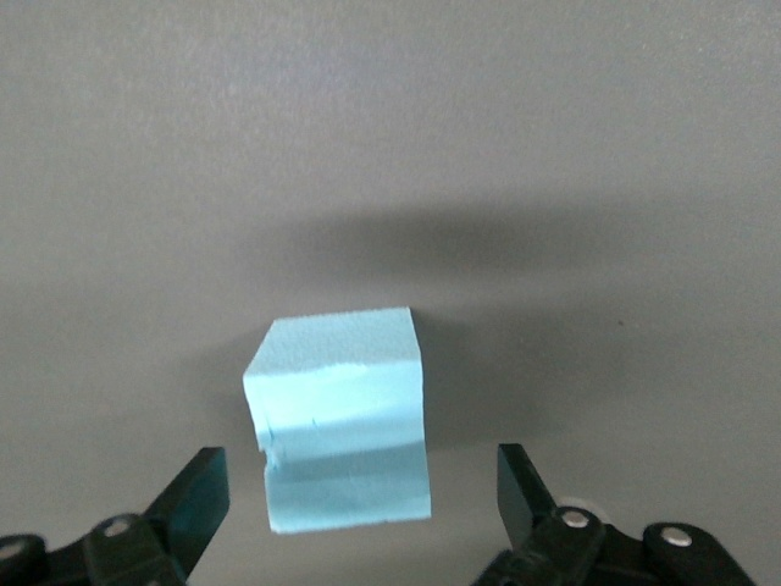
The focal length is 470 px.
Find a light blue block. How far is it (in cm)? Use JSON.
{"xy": [334, 379], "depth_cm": 14.7}
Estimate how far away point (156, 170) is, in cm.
18.3
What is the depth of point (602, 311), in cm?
20.8
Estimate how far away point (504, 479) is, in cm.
14.0
